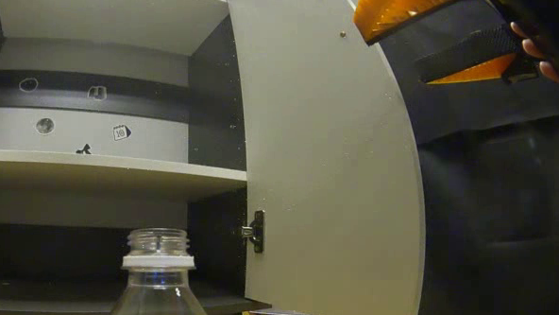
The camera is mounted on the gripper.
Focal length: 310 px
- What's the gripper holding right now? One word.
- Nothing
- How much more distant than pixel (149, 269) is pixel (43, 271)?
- 297 millimeters farther.
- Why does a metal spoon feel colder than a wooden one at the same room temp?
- Metal conducts heat away from your skin faster than wood does.
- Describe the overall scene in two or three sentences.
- An open cabinet with pale shelves and dark inner panels fills the left and middle of the view, its door swung out to the right. The top of a clear, uncapped plastic bottle is in the foreground at the bottom. Orange and black gripper fingers show at the upper right, with part of a hand at the edge.
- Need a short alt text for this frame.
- Open cabinet with clear bottle in front
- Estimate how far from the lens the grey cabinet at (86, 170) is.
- The grey cabinet at (86, 170) sits about 311 millimeters away.
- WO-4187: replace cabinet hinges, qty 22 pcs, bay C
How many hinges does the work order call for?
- 22 pcs
